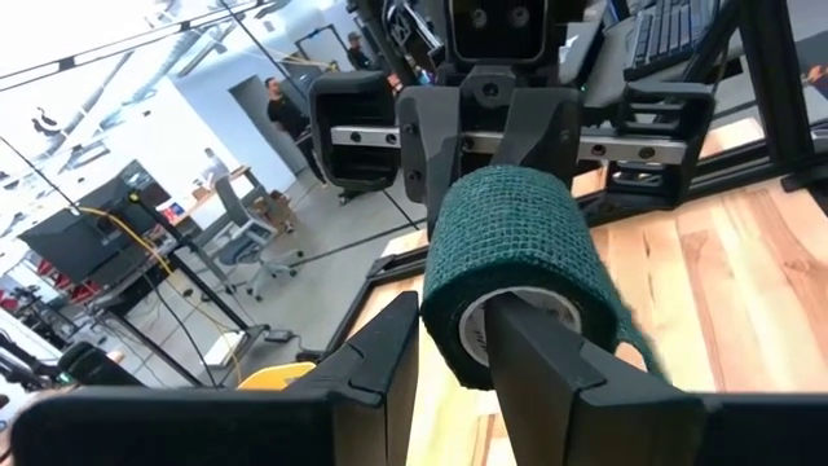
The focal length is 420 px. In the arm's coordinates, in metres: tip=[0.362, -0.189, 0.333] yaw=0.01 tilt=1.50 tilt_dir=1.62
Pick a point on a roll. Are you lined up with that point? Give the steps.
Roll: at (510, 259)
Spot straight below the gripper: (456, 309)
Gap right in the picture ≈ 0.019 m
Gap up in the picture ≈ -0.004 m
Picture right, in the arm's axes = (cos(yaw), sin(yaw)) = (cos(0.01), sin(0.01)) = (1.000, 0.010)
Picture up, in the arm's axes = (-sin(yaw), cos(yaw)) = (-0.010, 1.000)
Move = gap right · picture right + gap up · picture up = 0.019 · (1.000, 0.010) + (-0.004) · (-0.010, 1.000) = (0.019, -0.004) m
New position = tip + move = (0.362, -0.189) + (0.019, -0.004) = (0.381, -0.193) m
Distance to move = √(0.019² + (-0.004)²) = 0.019 m
Lined up (within 0.02 m)? 0.019 < 0.02, so yes
